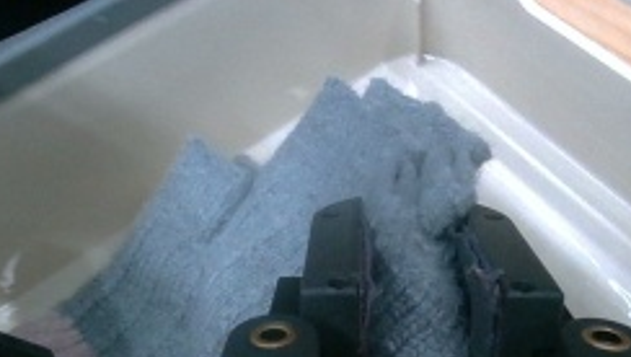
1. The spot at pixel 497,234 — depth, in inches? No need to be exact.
Approximately 3 inches.
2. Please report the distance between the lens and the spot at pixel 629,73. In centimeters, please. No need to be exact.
Approximately 18 centimeters.
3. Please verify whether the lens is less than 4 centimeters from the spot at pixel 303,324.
No.
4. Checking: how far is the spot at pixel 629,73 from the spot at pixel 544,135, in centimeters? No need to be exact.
Approximately 5 centimeters.
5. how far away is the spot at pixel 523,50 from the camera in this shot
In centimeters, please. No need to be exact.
Approximately 21 centimeters.
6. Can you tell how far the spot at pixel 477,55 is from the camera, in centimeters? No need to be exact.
Approximately 24 centimeters.
